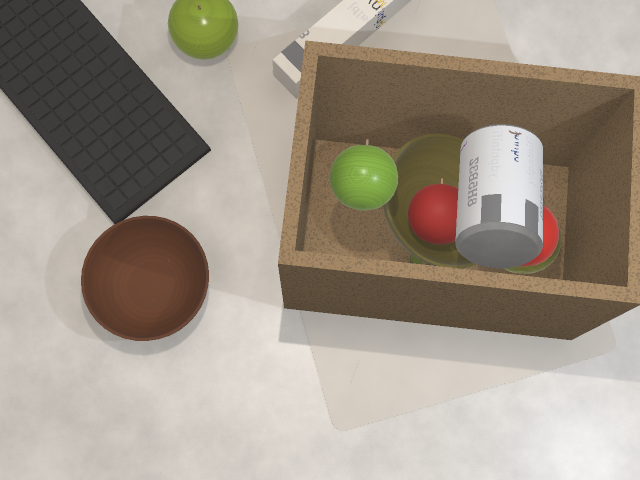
**Question:** What's the camera depth reading for the can seen at [500, 197], in centimetres? A rough figure will do.
**Answer:** 82 centimetres

**Question:** Find the depth of the keyboard seen at [93, 104]. Give it in centimetres. A rough figure will do.
**Answer:** 105 centimetres

**Question:** Checking: how far is the bowl seen at [145, 278] from my camera right now, in centimetres? A rough figure will do.
**Answer:** 101 centimetres

